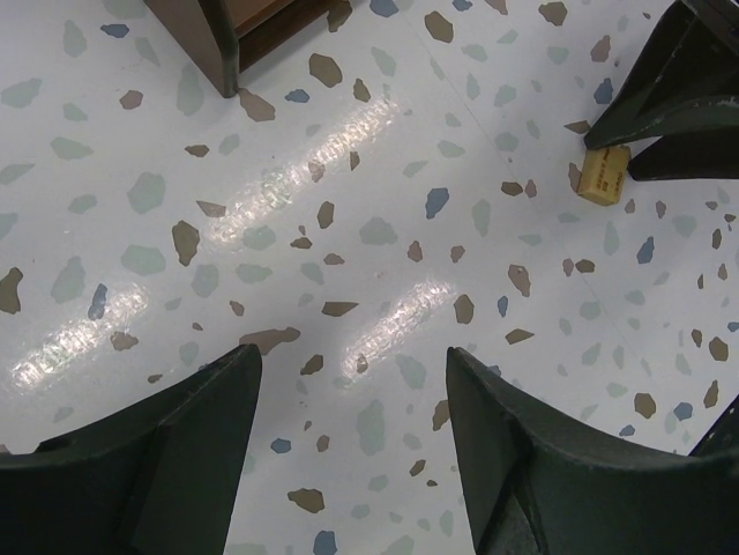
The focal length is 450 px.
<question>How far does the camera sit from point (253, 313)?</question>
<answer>The distance from the camera to point (253, 313) is 21.8 centimetres.</answer>
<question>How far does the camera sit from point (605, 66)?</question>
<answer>The distance from the camera to point (605, 66) is 27.7 centimetres.</answer>
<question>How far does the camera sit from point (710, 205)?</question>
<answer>The distance from the camera to point (710, 205) is 29.9 centimetres.</answer>
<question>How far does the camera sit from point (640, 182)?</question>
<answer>The distance from the camera to point (640, 182) is 28.3 centimetres.</answer>
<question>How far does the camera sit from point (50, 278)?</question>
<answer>The distance from the camera to point (50, 278) is 19.4 centimetres.</answer>
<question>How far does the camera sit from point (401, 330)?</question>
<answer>The distance from the camera to point (401, 330) is 23.8 centimetres.</answer>
